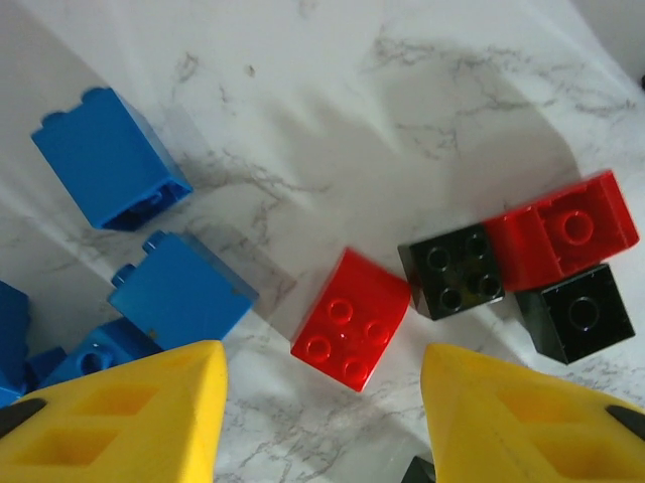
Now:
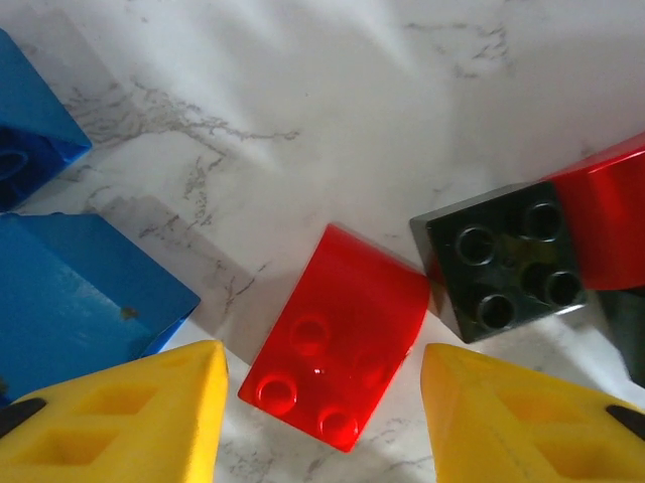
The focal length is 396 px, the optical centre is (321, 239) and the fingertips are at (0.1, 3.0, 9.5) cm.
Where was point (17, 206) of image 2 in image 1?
[140, 228]
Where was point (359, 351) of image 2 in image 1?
[368, 324]
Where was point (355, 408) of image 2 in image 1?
[366, 359]
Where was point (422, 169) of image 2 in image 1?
[405, 214]
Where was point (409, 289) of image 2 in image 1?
[398, 287]
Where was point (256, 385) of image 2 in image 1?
[305, 344]
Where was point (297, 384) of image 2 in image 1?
[331, 343]
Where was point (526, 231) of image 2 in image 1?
[467, 252]
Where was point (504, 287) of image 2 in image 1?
[455, 284]
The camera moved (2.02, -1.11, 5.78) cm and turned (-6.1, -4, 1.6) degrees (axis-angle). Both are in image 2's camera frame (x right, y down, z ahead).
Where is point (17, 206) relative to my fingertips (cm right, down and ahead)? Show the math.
Match in image 1: (140, 228)
Lens distortion: small
Without the rotation = (140, 228) rotated by (6.1, 4, -1.6) degrees = (170, 191)
Disparity in x = 170 - 17 = 153 px
Pixels from centre = 170 - 321 = -151 px
Depth = (focal length * move right - pixels from centre * move ahead) / disparity = (396 * 2.02 - (-151) * 5.78) / 153 = (799.92 - (-872.78)) / 153 = 1672.7 / 153 = 10.9 cm
Right of the camera = (x - centre x) * depth / focal length = (17 - 321) * 10.9 / 396 = -8.4 cm
Down from the camera = (y - centre y) * depth / focal length = (206 - 239) * 10.9 / 396 = -0.9 cm
Offset = (right, down, depth) - fingertips = (-8.4, -0.9, 10.9) - (0.1, 3.0, 9.5) = (-8.5, -3.9, 1.4) cm
Between the fingers? no
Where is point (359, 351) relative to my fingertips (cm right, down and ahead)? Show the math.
Match in image 1: (368, 324)
Lens distortion: small
Without the rotation = (368, 324) rotated by (6.1, 4, -1.6) degrees = (397, 280)
Disparity in y = 280 - 351 = -71 px
Pixels from centre = 280 - 239 = 41 px
Depth = (focal length * move down - pixels from centre * move ahead) / disparity = (396 * (-1.11) - 41 * 5.78) / (-71) = (-439.56 - 236.98) / (-71) = -676.54 / (-71) = 9.5 cm
Right of the camera = (x - centre x) * depth / focal length = (359 - 321) * 9.5 / 396 = 0.9 cm
Down from the camera = (y - centre y) * depth / focal length = (351 - 239) * 9.5 / 396 = 2.7 cm
Offset = (right, down, depth) - fingertips = (0.9, 2.7, 9.5) - (0.1, 3.0, 9.5) = (0.8, -0.3, 0.0) cm
Between the fingers? yes
